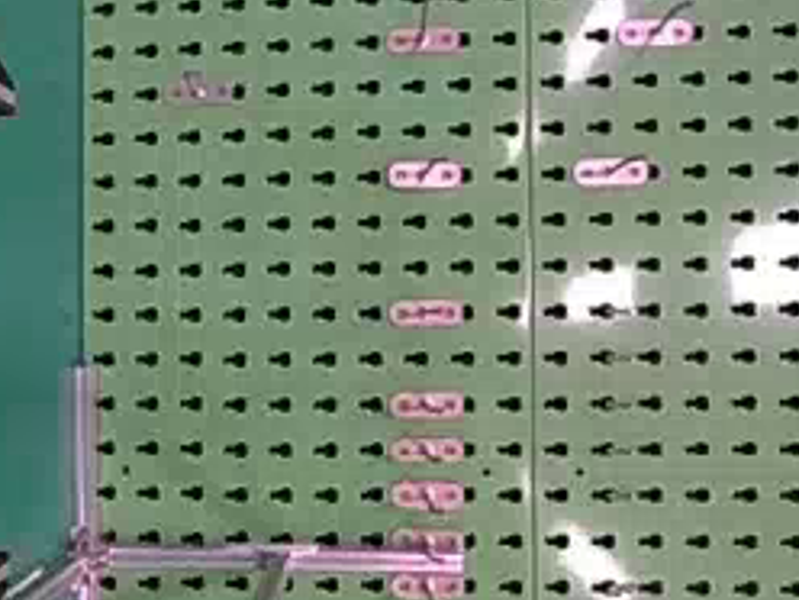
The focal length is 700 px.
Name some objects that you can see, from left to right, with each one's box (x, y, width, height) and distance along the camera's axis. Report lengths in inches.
- pink pegboard hook: [168, 71, 70, 35]; 30.6 in
- pink pegboard hook: [387, 158, 77, 32]; 29.8 in
- pink pegboard hook: [387, 26, 77, 29]; 30.0 in
- pink pegboard hook: [390, 390, 74, 29]; 29.8 in
- pink pegboard hook: [390, 481, 77, 32]; 29.9 in
- pink pegboard hook: [390, 300, 74, 29]; 29.9 in
- pink pegboard hook: [390, 435, 74, 30]; 29.8 in
- pink pegboard hook: [390, 529, 74, 26]; 29.8 in
- pink pegboard hook: [573, 155, 81, 35]; 29.4 in
- pink pegboard hook: [615, 16, 81, 32]; 29.4 in

